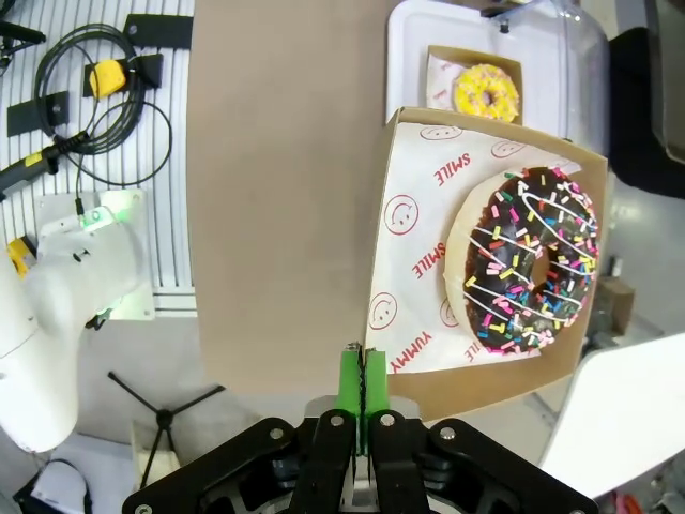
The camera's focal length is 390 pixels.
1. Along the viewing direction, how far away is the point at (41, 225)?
558 millimeters
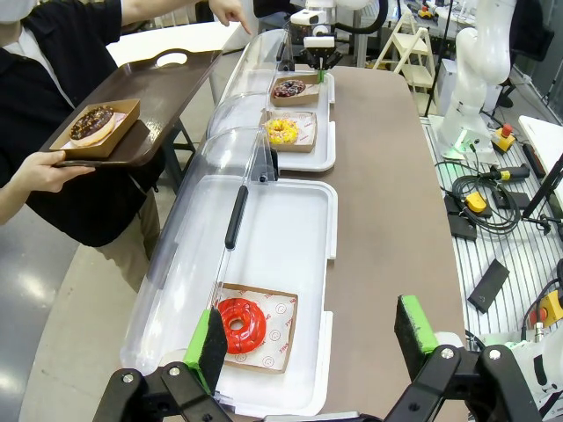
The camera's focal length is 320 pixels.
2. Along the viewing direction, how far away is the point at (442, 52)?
1674 millimeters
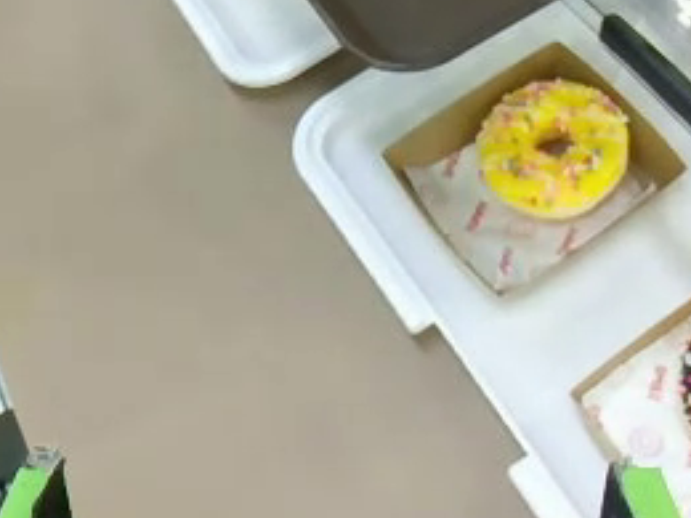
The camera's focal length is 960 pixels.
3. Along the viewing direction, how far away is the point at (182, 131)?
697 millimeters
